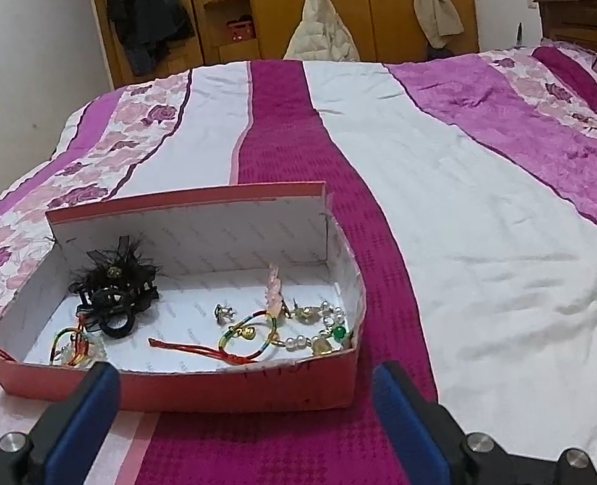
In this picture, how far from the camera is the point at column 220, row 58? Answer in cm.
261.1 cm.
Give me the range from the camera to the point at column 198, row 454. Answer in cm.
19.1 cm.
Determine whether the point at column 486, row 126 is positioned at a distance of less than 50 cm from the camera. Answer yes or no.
No.
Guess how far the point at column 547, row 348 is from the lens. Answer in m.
0.228 m.
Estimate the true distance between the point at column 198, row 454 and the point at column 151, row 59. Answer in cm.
323.0 cm.
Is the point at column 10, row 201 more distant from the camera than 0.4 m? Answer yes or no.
Yes.
